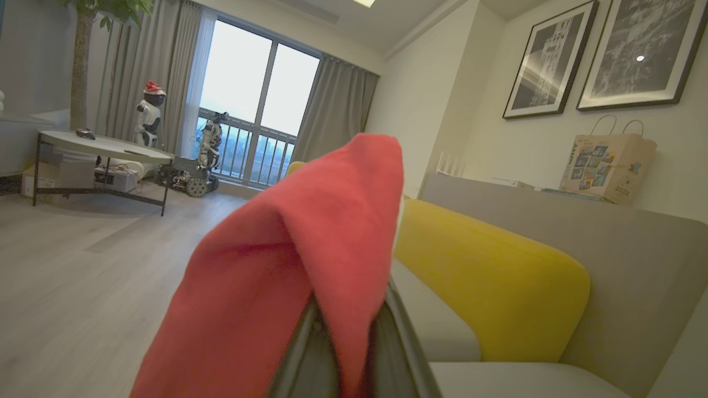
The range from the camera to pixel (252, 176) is 3.80 meters.
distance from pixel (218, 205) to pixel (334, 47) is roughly 2.46 meters
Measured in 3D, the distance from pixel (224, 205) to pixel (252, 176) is 0.88 meters.
